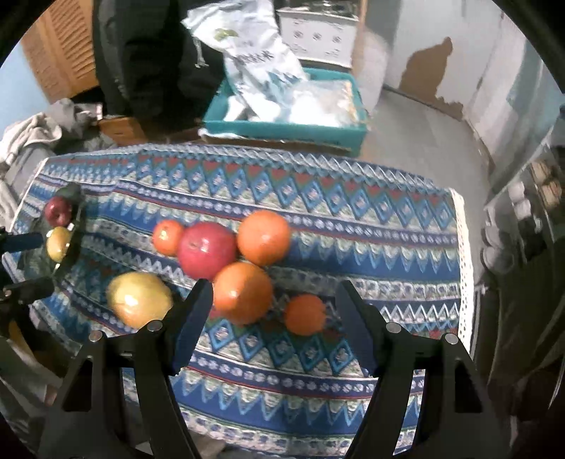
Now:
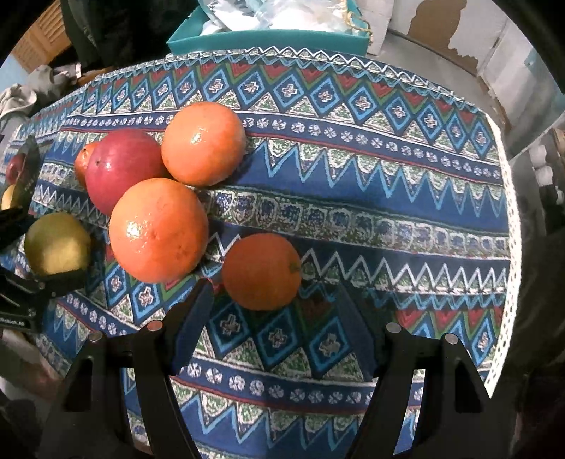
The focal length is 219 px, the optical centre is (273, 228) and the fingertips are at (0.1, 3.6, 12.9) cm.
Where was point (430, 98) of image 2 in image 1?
[407, 191]
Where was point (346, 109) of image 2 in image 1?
[349, 209]
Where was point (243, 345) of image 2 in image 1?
[291, 359]
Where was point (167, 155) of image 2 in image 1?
[244, 246]
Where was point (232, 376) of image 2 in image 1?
[285, 378]
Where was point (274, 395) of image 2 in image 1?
[310, 388]
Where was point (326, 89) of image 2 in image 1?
[337, 193]
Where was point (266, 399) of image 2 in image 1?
[305, 391]
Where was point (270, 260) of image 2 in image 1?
[312, 308]
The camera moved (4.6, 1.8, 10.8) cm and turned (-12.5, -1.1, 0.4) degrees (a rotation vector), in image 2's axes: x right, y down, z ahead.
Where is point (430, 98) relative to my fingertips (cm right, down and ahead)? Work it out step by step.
Same point in image 1: (407, 191)
Lens distortion: too large to triangulate
Depth ≈ 15.1 cm
Right of the camera ≈ 16.3 cm
Down from the camera ≈ -13.4 cm
From the fingertips = (right, down, depth) - fingertips = (16.3, -13.4, 15.1) - (0.1, 3.6, 12.9) = (16.2, -17.0, 2.2) cm
Would the fingertips close on that exact spot? no
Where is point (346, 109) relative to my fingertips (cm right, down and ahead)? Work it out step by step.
Same point in image 1: (349, 209)
Lens distortion: too large to triangulate
Depth ≈ 16.9 cm
Right of the camera ≈ 6.6 cm
Down from the camera ≈ -10.7 cm
From the fingertips = (right, down, depth) - fingertips = (6.6, -10.7, 16.9) - (0.1, 3.6, 12.9) = (6.5, -14.3, 4.0) cm
Would the fingertips close on that exact spot? no
